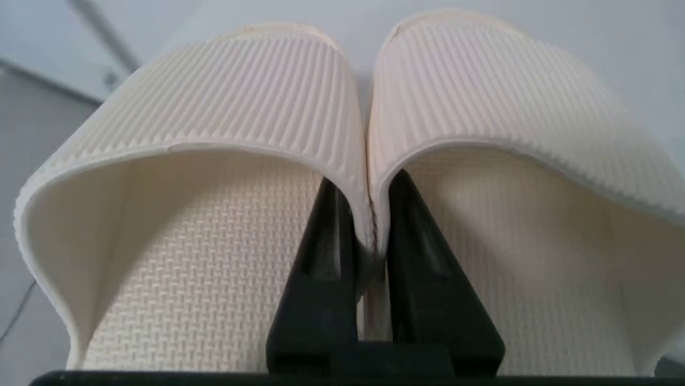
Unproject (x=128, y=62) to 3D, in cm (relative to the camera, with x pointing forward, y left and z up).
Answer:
(92.1, 55.2, 33.6)

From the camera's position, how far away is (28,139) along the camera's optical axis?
1.396 m

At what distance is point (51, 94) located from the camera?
1468 mm

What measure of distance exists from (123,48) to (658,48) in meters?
1.025

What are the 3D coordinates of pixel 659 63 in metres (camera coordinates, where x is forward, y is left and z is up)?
(0.240, -0.219, 0.087)

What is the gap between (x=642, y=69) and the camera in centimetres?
23.9

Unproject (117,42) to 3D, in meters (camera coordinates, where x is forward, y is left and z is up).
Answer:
(0.868, 0.549, 0.366)

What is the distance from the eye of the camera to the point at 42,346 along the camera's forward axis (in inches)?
41.51

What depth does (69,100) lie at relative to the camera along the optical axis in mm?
1448

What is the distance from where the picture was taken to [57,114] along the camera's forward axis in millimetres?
1426

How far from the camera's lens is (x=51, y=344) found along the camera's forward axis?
105.4 cm

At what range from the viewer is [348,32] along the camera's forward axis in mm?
265

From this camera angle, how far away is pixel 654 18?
0.263 meters
